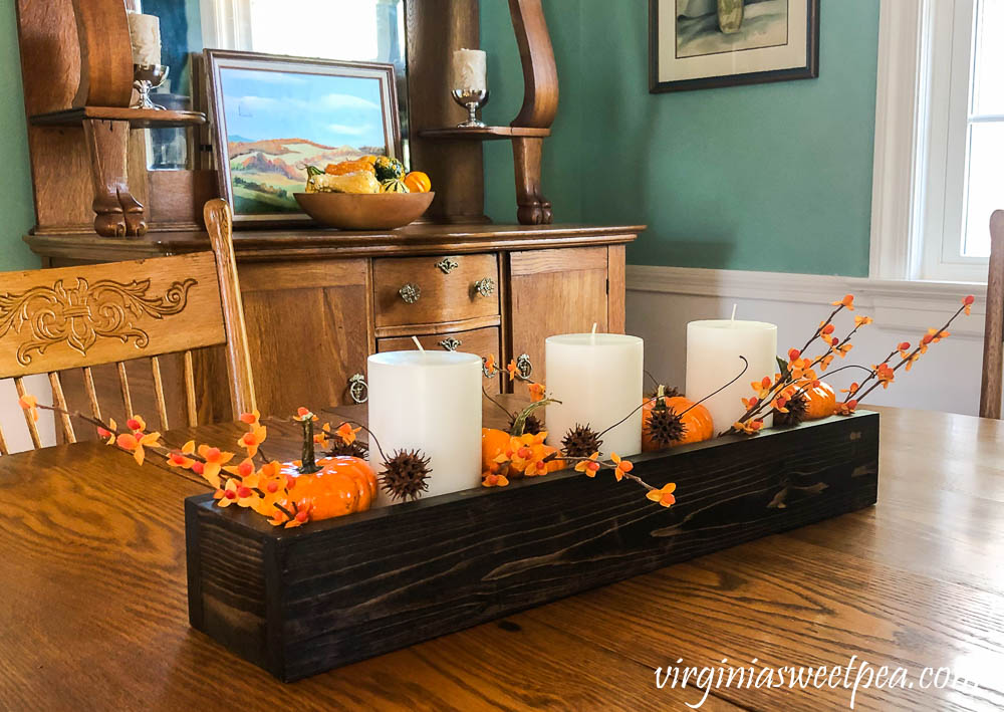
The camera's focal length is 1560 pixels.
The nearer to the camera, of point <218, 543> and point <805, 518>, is point <218, 543>.
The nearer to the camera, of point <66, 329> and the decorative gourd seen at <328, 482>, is the decorative gourd seen at <328, 482>.
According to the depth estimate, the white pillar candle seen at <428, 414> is 1.24 m from the camera.
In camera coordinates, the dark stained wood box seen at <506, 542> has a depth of 1.26 m.
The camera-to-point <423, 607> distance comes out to 1.23 m.
